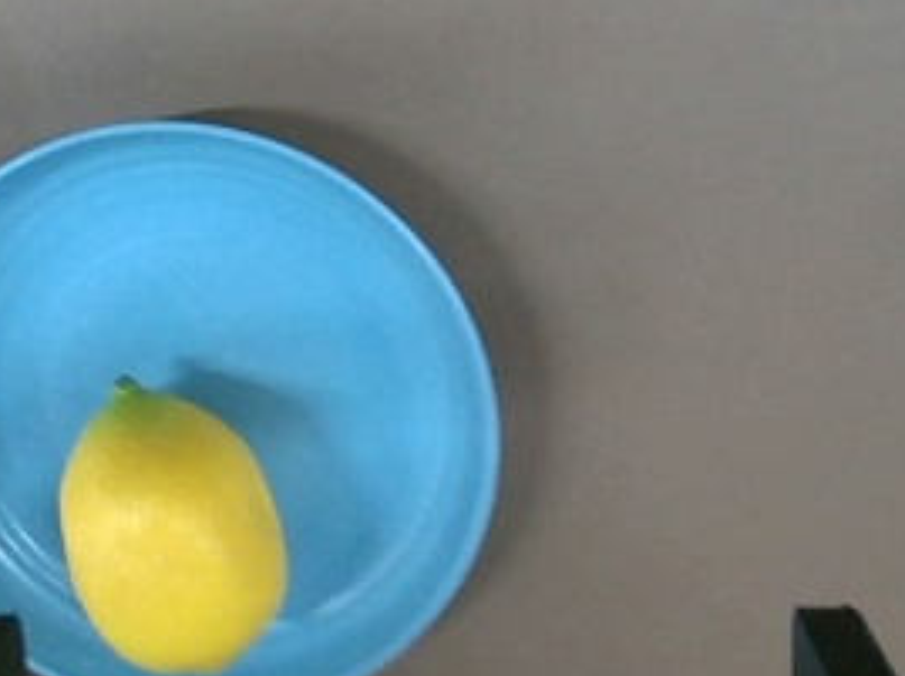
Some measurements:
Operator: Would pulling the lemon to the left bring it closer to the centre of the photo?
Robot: no
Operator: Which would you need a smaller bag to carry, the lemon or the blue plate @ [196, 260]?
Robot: the lemon
